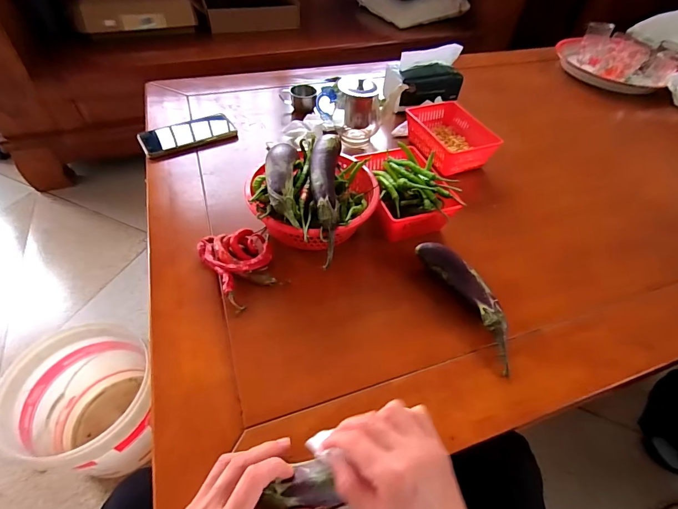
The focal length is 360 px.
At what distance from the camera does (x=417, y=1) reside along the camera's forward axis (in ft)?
5.03

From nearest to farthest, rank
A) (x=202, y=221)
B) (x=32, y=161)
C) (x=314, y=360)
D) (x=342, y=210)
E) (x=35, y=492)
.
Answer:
(x=314, y=360)
(x=342, y=210)
(x=202, y=221)
(x=35, y=492)
(x=32, y=161)

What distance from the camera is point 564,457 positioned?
0.84 m

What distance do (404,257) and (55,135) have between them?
1417mm

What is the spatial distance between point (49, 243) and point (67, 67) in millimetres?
643

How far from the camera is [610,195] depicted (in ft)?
2.02

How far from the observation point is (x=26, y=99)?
46.10 inches

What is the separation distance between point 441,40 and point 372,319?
172.0cm

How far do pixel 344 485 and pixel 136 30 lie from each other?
161.9 centimetres

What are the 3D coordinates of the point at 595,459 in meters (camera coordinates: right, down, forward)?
(0.592, 0.471, 0.834)

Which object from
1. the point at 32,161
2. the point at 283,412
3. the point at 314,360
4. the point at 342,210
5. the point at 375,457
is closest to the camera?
the point at 375,457

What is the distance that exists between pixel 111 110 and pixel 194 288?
1.22m

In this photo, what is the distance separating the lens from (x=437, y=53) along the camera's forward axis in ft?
2.49

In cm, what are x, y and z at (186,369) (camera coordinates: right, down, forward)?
(-16.3, 12.3, 38.6)

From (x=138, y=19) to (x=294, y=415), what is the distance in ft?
5.09

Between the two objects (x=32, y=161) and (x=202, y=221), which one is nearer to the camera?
(x=202, y=221)

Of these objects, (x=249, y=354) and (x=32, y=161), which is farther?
(x=32, y=161)

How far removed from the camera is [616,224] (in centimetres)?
56.0

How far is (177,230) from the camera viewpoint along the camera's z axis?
0.52 m

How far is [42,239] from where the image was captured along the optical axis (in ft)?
4.49

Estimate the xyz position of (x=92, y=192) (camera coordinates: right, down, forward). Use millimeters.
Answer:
(-988, -248, 1453)

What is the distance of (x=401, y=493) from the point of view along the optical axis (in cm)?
25.2

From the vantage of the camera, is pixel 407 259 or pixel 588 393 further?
pixel 407 259
